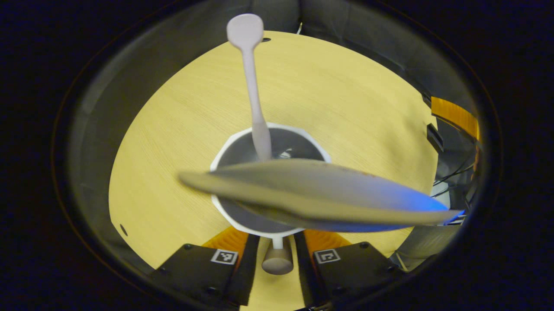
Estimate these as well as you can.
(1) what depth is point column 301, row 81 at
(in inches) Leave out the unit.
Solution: 10.3
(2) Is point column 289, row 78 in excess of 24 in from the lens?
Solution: No.
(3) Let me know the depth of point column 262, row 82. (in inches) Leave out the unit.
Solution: 10.4
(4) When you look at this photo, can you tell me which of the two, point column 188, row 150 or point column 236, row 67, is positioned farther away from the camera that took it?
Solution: point column 236, row 67
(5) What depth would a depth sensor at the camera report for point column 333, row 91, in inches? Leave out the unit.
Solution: 10.2
